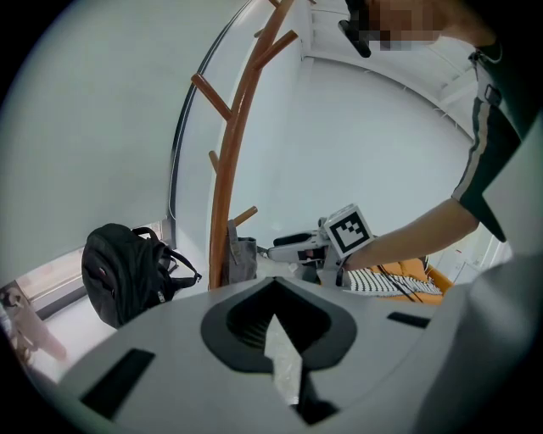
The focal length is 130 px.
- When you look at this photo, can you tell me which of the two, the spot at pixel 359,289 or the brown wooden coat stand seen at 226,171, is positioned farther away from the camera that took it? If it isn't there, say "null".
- The spot at pixel 359,289
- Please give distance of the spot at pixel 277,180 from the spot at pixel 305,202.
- 390 millimeters
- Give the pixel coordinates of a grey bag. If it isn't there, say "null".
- 243,258
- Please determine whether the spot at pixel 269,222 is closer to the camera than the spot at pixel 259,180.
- No
